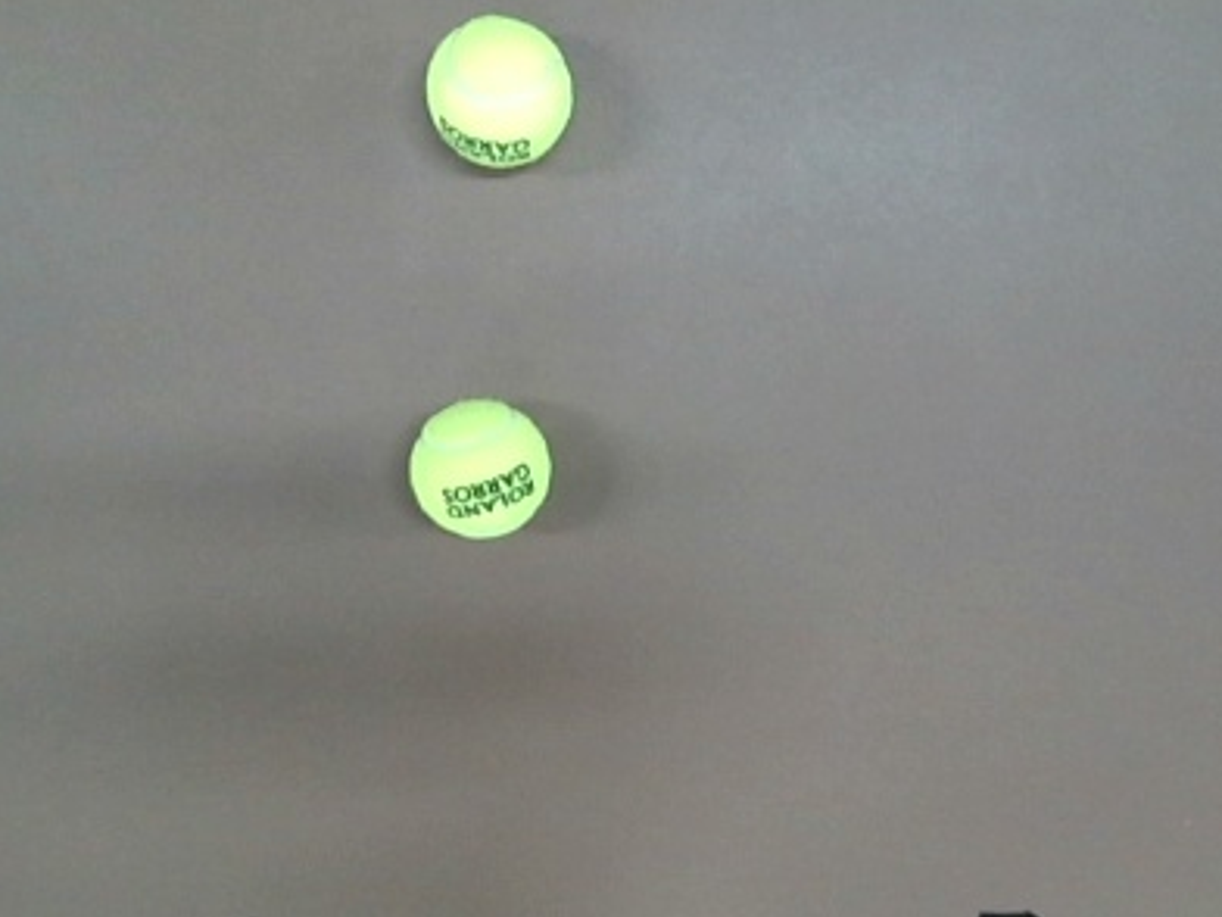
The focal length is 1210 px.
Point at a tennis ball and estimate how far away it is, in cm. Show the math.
Pixel: (497, 79)
Edges: (500, 17), (500, 166)
Apparent size = 166 - 17 = 149 px
True size ~ 6.5 cm
Depth = focal length * true size / apparent size = 1210 * 6.5 / 149 = 52.8 cm
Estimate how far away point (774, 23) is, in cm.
58.9
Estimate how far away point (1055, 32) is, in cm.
59.4
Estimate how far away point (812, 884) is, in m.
0.672
